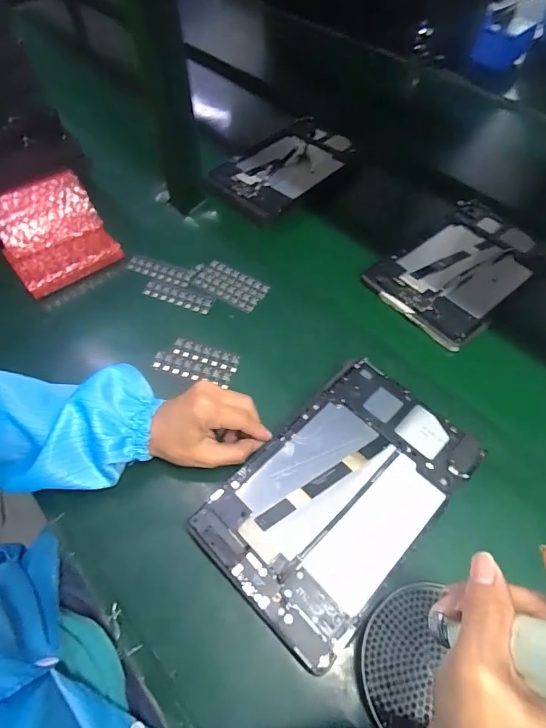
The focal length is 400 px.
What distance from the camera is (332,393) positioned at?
402mm

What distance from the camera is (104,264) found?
1.757 ft

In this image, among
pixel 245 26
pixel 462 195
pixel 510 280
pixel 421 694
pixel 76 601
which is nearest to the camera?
pixel 421 694

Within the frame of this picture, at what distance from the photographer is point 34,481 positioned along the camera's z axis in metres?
0.346

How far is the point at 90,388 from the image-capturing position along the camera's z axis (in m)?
0.356

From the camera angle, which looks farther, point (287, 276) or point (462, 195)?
point (462, 195)

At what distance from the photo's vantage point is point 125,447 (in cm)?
35.1

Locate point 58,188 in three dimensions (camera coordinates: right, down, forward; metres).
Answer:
(-0.282, -0.230, 0.522)

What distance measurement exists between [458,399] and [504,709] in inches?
11.88

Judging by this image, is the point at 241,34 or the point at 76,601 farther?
the point at 241,34

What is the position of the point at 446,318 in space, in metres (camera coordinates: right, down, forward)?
(0.208, -0.054, 0.483)

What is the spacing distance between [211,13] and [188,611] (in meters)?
1.548

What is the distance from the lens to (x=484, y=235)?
56.7cm

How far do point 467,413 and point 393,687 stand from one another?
0.261m

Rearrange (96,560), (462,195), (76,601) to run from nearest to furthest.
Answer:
(96,560) → (76,601) → (462,195)

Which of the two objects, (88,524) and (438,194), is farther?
(438,194)

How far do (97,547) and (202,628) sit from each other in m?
0.115

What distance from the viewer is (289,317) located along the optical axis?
1.673 feet

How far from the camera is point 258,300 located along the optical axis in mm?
509

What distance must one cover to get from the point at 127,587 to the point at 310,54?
1.316 m

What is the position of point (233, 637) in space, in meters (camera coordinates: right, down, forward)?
(-0.031, 0.218, 0.313)

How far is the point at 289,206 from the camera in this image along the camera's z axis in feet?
1.941

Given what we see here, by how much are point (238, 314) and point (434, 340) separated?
239mm
